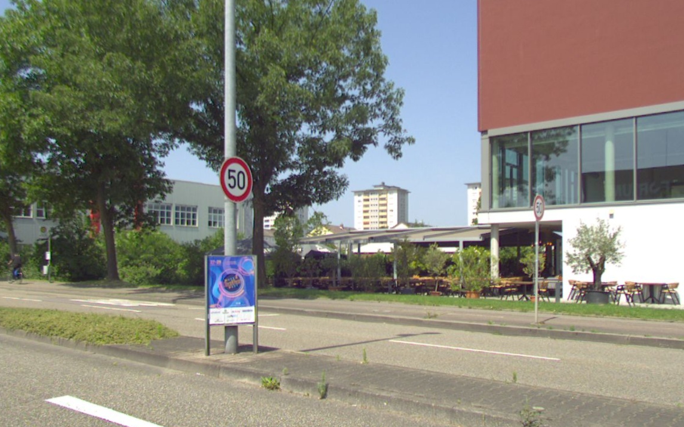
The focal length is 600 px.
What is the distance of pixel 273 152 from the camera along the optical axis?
24032mm

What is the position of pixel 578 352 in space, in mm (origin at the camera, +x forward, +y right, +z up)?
(10280, 4045, -2330)

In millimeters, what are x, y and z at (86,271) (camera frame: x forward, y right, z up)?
(43725, -19147, -4194)

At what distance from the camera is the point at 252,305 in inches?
300

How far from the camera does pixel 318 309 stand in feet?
59.3

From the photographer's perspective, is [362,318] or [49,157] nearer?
[362,318]

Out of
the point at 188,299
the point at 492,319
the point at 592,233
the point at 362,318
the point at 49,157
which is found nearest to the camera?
the point at 492,319

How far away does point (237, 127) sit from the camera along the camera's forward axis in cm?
2776

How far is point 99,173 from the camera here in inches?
1263

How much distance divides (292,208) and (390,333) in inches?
548

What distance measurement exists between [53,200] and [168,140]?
9.56 m

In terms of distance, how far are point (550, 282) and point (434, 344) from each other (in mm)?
15250

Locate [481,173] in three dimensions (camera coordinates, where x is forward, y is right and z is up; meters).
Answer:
(26.92, 6.22, 1.69)

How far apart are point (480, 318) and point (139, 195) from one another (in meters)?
24.2

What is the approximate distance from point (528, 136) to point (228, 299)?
14086 mm

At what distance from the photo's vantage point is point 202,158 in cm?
2886

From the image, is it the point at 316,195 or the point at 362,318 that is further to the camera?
the point at 316,195

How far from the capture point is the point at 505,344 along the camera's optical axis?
11.4 metres

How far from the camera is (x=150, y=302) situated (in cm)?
2266

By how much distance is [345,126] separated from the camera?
70.1ft

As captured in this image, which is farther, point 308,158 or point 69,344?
point 308,158

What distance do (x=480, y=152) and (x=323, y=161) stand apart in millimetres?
7742

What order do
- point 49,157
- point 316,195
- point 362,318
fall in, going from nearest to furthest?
point 362,318 → point 316,195 → point 49,157
